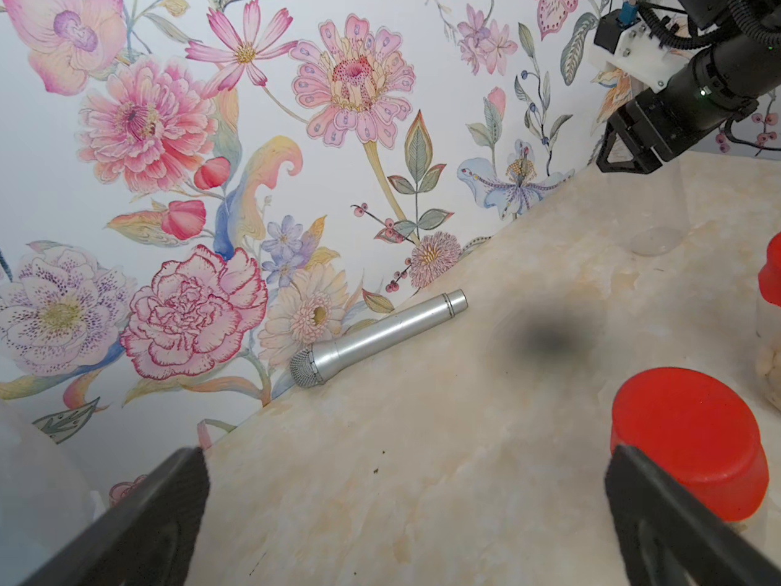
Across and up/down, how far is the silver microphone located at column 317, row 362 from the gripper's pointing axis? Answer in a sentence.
To line the gripper up with the silver microphone located at column 317, row 362 in its own frame, it should move 11.1 centimetres left and 26.9 centimetres down.
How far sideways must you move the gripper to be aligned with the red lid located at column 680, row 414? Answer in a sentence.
Measured left/right from the fingertips, the red lid located at column 680, row 414 sits 14.1 centimetres right.
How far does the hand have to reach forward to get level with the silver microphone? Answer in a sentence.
Ignoring sideways offset, the silver microphone is ahead of the fingertips along the gripper's axis by 32.4 centimetres.
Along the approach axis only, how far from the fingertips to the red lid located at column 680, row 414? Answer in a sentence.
Looking down the gripper's axis, the fingertips are behind the red lid located at column 680, row 414 by 9.1 centimetres.
